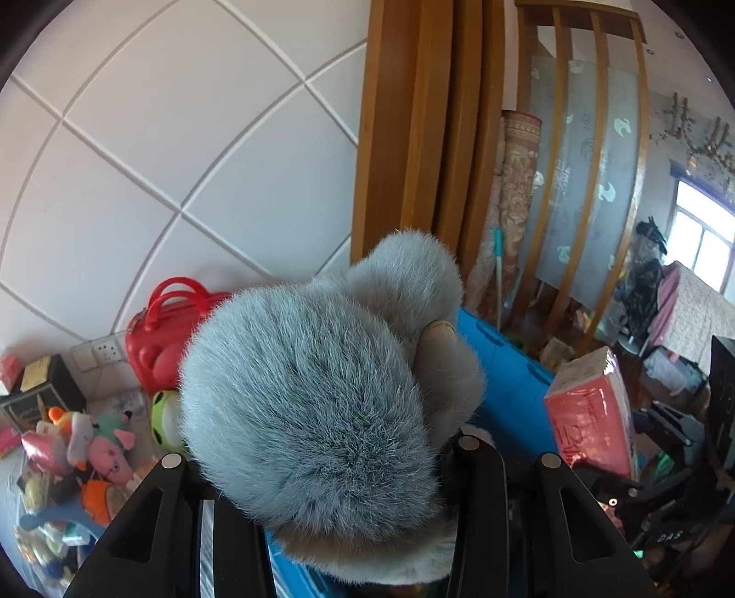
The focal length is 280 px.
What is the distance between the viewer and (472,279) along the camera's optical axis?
101.4 centimetres

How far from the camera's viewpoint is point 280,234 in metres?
0.698

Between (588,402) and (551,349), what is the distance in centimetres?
136.9

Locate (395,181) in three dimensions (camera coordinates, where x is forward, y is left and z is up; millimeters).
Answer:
(673, -83, 344)

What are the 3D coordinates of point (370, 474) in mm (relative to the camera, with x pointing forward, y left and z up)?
(56, -2, -35)

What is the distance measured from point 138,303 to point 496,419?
2.708 ft

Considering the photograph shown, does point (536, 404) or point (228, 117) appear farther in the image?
point (228, 117)

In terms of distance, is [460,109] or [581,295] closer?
[460,109]

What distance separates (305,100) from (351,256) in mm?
446

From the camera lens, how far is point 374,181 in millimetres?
641

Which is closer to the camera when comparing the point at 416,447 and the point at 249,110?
the point at 416,447

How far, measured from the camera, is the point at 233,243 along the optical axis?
0.634m

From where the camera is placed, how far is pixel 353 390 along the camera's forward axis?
2.26 inches

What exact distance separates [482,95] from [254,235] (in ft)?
2.664

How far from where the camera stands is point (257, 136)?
53.1cm

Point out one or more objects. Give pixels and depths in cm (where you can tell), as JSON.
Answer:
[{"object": "red bag", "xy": [165, 331], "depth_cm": 48.7}, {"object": "grey plush bear", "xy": [317, 395], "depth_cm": 5.6}, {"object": "dark box", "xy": [36, 391]}]

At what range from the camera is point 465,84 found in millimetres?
566

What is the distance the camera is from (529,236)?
1154 mm
